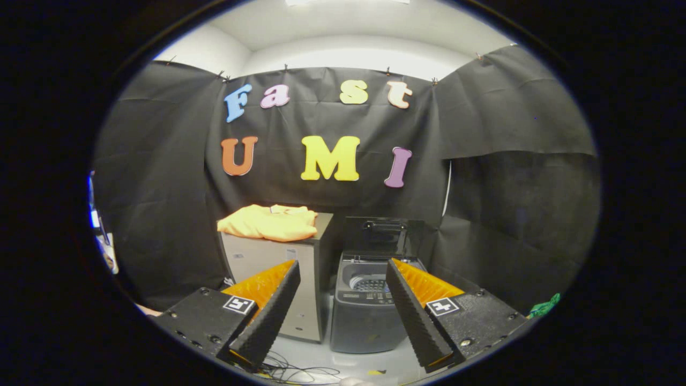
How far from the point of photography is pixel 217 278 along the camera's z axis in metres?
0.989

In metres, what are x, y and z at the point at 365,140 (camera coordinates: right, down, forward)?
(0.110, -0.393, 1.016)

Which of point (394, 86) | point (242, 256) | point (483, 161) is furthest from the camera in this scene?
point (394, 86)

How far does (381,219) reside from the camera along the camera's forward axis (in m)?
0.726

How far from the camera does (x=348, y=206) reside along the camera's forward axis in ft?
3.646

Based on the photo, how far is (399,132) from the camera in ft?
3.354

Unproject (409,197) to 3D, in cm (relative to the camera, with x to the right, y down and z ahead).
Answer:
(41.9, 1.0, 112.2)

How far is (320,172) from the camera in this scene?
3.427 feet

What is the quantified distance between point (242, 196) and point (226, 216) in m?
0.251

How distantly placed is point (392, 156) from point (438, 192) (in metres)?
0.406

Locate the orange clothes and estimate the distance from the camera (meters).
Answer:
(269,222), 0.501 meters

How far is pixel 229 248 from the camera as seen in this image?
1.540 ft

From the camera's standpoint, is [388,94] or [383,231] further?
[388,94]

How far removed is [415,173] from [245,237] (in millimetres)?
1045

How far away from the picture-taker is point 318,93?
3.068 ft

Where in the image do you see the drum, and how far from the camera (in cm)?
(368, 282), 70.6 cm

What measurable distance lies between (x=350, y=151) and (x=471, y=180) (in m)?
0.765

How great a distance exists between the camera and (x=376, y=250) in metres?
0.742

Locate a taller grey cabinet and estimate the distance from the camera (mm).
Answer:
[306, 289], 523 mm

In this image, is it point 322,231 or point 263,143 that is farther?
point 263,143
